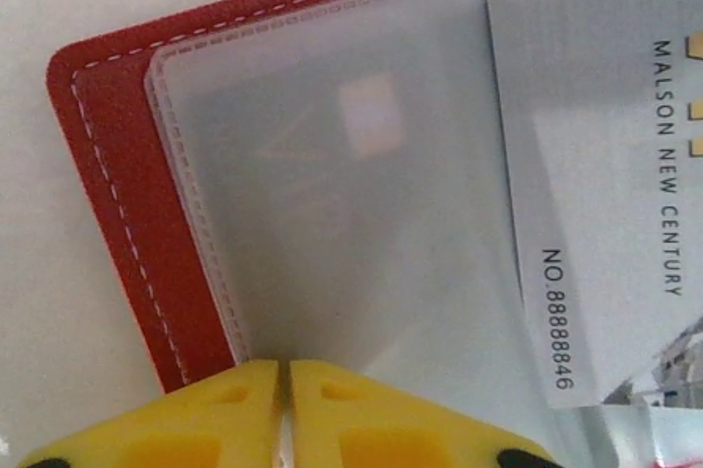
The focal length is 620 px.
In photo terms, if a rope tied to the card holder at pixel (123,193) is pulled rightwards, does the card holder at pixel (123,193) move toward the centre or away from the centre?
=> toward the centre
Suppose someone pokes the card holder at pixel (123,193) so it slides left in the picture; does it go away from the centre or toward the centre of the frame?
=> away from the centre
